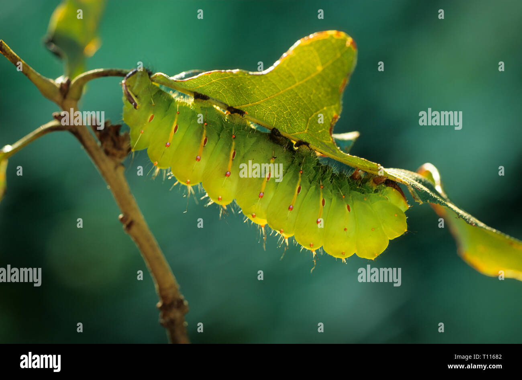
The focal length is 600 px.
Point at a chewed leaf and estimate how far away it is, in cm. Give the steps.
Pixel: (286, 88)
Opposite edges: (153, 80), (347, 82)
Span in the image = sqrt((347 - 153)**2 + (82 - 80)**2) = 194 px
Real span ~ 4.2 cm
Distance = focal length * real span / span in the image = 600 * 4.2 / 194 = 13.0 cm
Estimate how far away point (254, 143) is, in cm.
16.0
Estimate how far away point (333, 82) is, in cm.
12.0
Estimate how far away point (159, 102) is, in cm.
15.8
